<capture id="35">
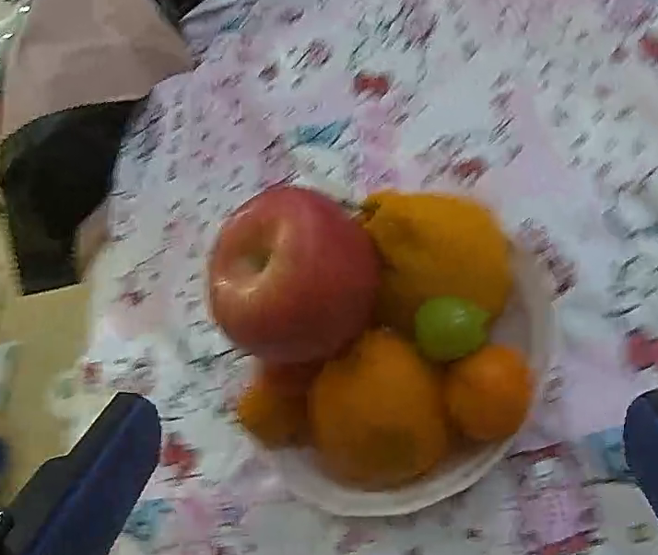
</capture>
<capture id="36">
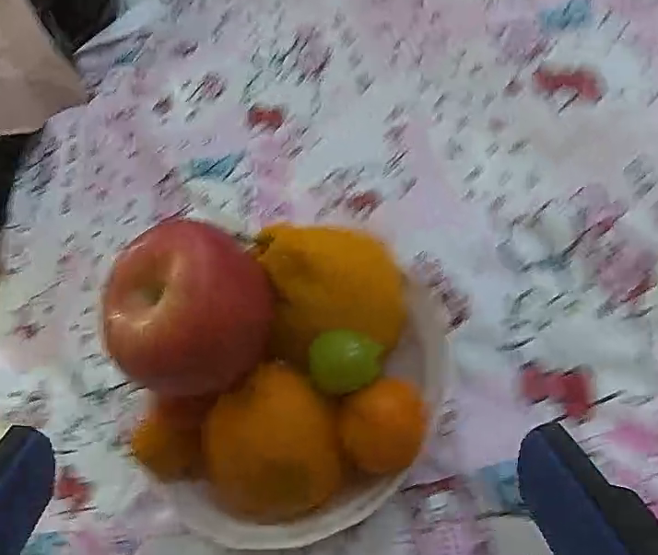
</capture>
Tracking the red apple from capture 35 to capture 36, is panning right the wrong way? yes
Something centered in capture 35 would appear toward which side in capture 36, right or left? left
